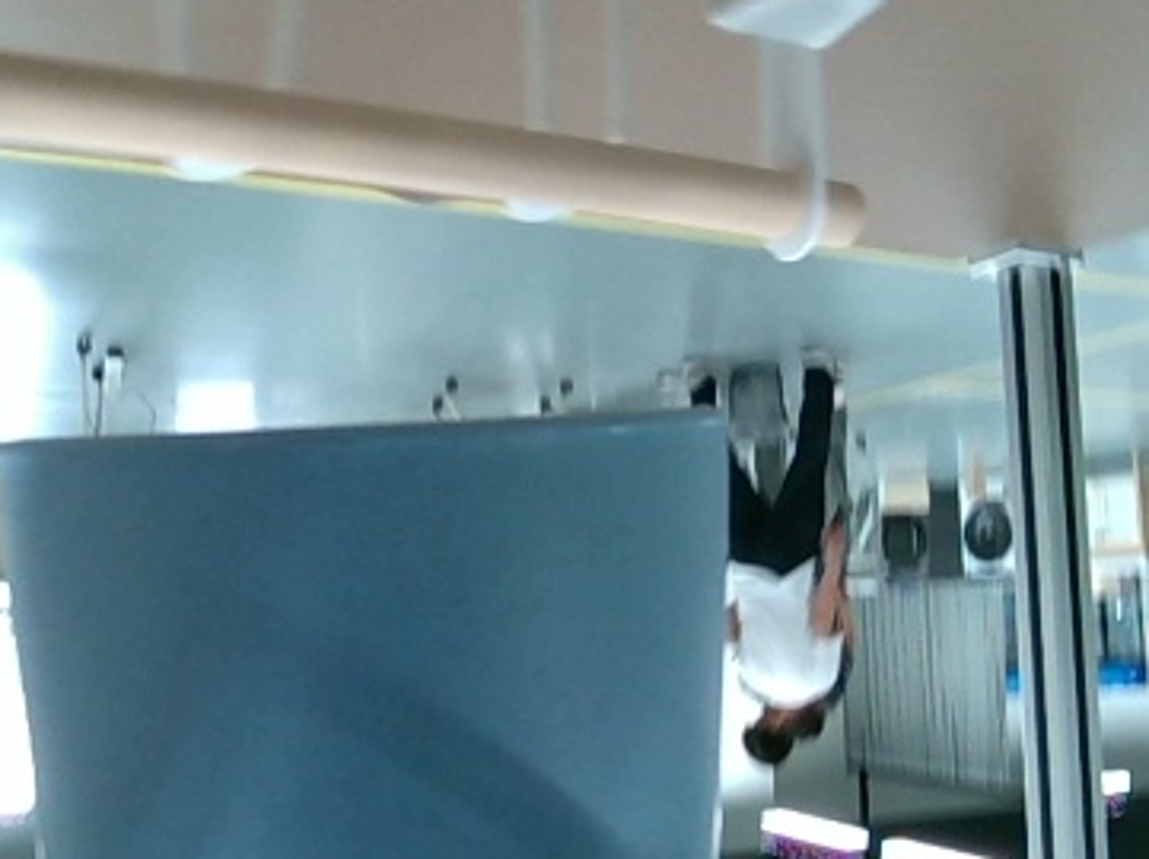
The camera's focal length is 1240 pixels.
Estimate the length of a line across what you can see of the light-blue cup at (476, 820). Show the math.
Real size ≈ 6.5 cm
Endpoints: (36, 820), (717, 820)
Size in the image = 717 - 36 = 681 px
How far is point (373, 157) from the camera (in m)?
0.212
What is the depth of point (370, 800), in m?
0.105
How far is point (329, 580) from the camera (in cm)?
10.1
